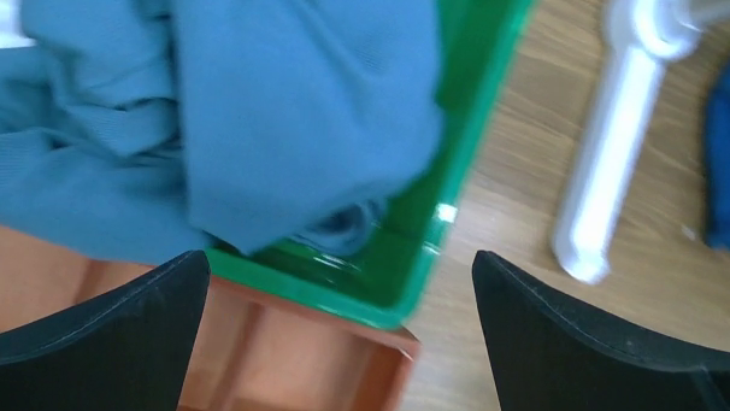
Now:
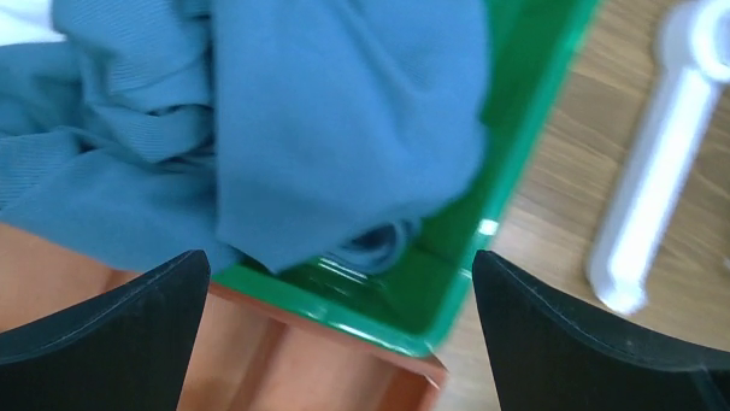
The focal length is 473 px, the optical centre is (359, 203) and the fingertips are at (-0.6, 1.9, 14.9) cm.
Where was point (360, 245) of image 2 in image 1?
[329, 227]
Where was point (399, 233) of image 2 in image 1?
[366, 214]
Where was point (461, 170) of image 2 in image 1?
[420, 151]
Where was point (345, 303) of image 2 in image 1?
[317, 282]
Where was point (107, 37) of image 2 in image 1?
[73, 38]
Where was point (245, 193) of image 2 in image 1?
[214, 181]
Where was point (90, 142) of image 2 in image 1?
[62, 141]
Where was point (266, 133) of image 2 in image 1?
[229, 123]
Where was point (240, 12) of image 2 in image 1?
[198, 10]
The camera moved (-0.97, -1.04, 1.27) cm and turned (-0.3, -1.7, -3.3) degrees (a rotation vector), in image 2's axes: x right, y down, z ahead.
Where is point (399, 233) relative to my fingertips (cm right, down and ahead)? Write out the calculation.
Match in image 1: (366, 214)
Lens distortion: small
With the camera's turn undone = (366, 214) rotated by (0.3, 1.7, 3.3) degrees = (379, 212)
Disparity in y = 212 - 233 = -21 px
Pixels from centre = 212 - 203 = 9 px
Depth = (focal length * move down - pixels from centre * move ahead) / disparity = (473 * (-1.04) - 9 * 1.27) / (-21) = (-491.92 - 11.43) / (-21) = -503.35 / (-21) = 24.0 cm
Right of the camera = (x - centre x) * depth / focal length = (399 - 359) * 24.0 / 473 = 2.0 cm
Down from the camera = (y - centre y) * depth / focal length = (233 - 203) * 24.0 / 473 = 1.5 cm
Offset = (right, down, depth) - fingertips = (2.0, 1.5, 24.0) - (-0.6, 1.9, 14.9) = (2.6, -0.4, 9.1) cm
If I closed now, would that point be between the fingertips? no
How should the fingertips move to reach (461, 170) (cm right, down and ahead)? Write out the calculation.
Match in image 1: (420, 151)
Lens distortion: small
With the camera's turn undone = (420, 151) rotated by (0.3, 1.7, 3.3) degrees = (437, 152)
Disparity in x = 437 - 461 = -24 px
Pixels from centre = 437 - 359 = 78 px
Depth = (focal length * move right - pixels from centre * move ahead) / disparity = (473 * (-0.97) - 78 * 1.27) / (-24) = (-458.81 - 99.06) / (-24) = -557.87 / (-24) = 23.2 cm
Right of the camera = (x - centre x) * depth / focal length = (461 - 359) * 23.2 / 473 = 5.0 cm
Down from the camera = (y - centre y) * depth / focal length = (170 - 203) * 23.2 / 473 = -1.6 cm
Offset = (right, down, depth) - fingertips = (5.0, -1.6, 23.2) - (-0.6, 1.9, 14.9) = (5.6, -3.5, 8.3) cm
If I closed now, would that point be between the fingertips? no
